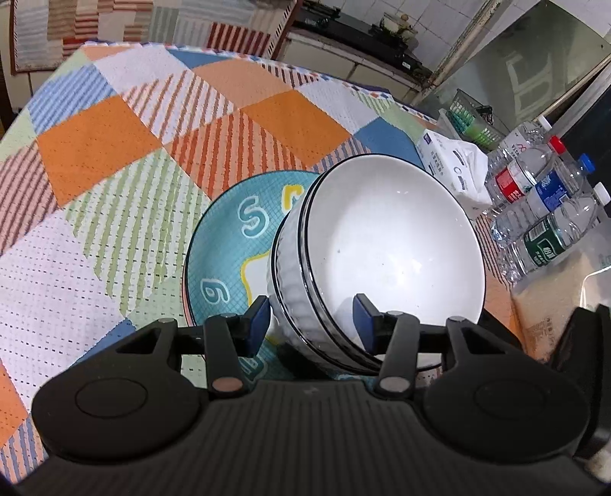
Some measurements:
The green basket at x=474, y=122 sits 438 millimeters from the camera.
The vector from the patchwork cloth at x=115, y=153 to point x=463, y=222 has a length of 313 millimeters.
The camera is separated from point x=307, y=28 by 997 millimeters.
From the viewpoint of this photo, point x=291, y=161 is 322 millimeters away.
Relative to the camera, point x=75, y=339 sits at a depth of 144 millimeters.
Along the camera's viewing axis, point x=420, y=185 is 168 millimeters out.
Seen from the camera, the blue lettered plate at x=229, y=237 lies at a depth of 205 millimeters.
